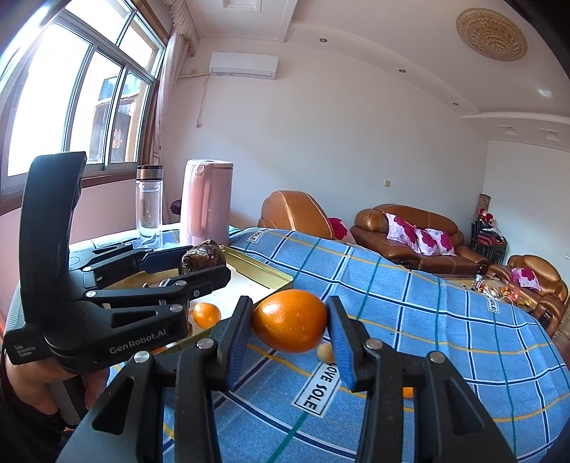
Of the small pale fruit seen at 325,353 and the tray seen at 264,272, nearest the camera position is the small pale fruit.
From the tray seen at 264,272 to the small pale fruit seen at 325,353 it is 0.20 metres.
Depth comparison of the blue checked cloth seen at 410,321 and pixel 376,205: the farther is pixel 376,205.
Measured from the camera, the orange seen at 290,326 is 0.10 metres away.
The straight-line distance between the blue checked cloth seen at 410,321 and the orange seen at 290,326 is 0.35 metres.
